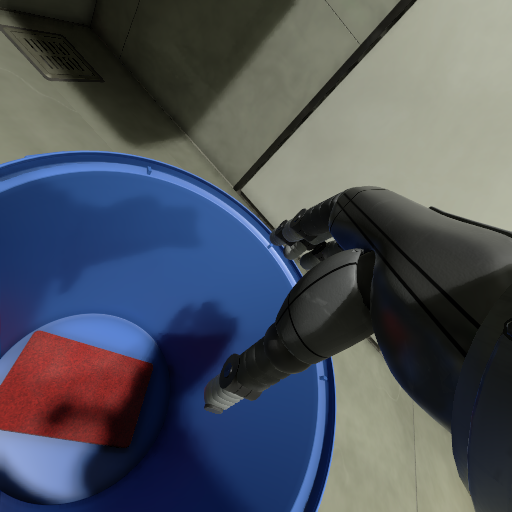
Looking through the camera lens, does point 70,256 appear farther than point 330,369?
Yes

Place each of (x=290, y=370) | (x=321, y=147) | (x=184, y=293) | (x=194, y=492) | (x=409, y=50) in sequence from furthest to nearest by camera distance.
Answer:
(x=321, y=147), (x=409, y=50), (x=184, y=293), (x=194, y=492), (x=290, y=370)

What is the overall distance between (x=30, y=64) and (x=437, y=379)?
2.554 ft

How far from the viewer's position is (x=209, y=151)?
0.744m

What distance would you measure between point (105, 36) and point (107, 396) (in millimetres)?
847

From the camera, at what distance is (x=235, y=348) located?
0.330 m

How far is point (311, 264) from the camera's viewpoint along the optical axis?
0.184m

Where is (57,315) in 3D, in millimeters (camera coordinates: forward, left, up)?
(346, 247, -74)

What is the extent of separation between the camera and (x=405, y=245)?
0.065 meters

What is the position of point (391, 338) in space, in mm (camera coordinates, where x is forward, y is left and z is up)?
(62, -30, -18)

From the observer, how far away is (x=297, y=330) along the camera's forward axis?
0.084 metres

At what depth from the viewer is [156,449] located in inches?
13.32

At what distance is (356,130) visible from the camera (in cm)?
58.3

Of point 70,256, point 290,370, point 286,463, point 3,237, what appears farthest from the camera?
point 70,256

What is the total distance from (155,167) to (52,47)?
61.9 centimetres

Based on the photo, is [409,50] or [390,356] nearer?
[390,356]

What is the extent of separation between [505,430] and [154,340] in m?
0.439

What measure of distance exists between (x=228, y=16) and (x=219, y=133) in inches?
9.05

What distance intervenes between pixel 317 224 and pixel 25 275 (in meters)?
0.251

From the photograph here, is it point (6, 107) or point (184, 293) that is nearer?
point (184, 293)

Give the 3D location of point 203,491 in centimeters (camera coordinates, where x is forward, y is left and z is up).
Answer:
(22.8, 4.3, -19.3)

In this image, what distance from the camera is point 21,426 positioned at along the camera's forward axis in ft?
0.927

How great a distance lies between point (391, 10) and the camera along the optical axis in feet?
1.563
